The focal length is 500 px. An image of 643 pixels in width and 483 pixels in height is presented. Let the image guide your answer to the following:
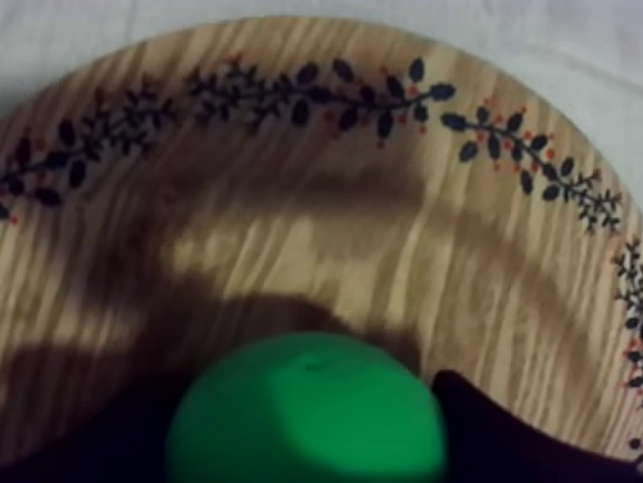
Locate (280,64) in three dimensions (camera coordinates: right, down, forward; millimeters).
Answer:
(-12, -53, 142)

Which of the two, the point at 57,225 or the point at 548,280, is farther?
the point at 548,280

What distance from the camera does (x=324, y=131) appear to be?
14.5 centimetres

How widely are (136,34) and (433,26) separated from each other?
10.0 cm

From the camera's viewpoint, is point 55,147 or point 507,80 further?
point 507,80

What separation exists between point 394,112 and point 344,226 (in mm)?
39

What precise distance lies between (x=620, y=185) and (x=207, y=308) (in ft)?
0.520

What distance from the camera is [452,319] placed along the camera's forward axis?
0.155 meters

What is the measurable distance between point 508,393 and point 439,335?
0.120 ft

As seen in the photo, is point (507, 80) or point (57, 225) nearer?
point (57, 225)

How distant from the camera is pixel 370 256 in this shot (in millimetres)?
149

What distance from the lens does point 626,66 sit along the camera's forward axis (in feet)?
0.599

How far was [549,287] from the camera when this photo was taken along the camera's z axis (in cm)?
16.2

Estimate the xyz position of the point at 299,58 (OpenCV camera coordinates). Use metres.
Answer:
(-0.006, -0.055, 0.143)

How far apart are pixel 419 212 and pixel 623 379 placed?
0.114 m

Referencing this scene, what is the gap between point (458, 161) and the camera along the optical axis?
0.154m

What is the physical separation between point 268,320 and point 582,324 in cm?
11.4

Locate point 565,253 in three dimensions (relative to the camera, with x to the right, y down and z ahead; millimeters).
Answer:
(88, 4, 163)

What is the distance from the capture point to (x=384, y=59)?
0.149 meters

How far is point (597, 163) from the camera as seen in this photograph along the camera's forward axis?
16.6 centimetres

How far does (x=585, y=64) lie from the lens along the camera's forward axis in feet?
0.577
